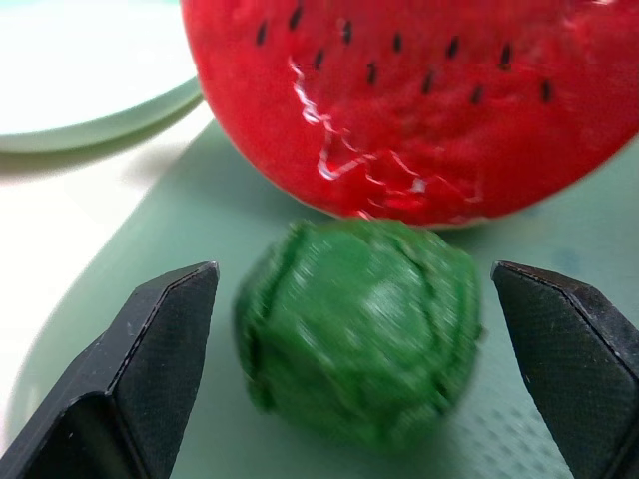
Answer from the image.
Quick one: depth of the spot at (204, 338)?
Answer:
9.1 cm from the camera.
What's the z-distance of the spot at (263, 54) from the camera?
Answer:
Estimated at 14.0 cm.
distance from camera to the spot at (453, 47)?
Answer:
It's about 11.8 cm away.
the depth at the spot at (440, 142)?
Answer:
Estimated at 12.9 cm.
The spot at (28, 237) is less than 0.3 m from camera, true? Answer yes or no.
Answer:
Yes.
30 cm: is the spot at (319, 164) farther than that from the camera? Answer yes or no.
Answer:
No.
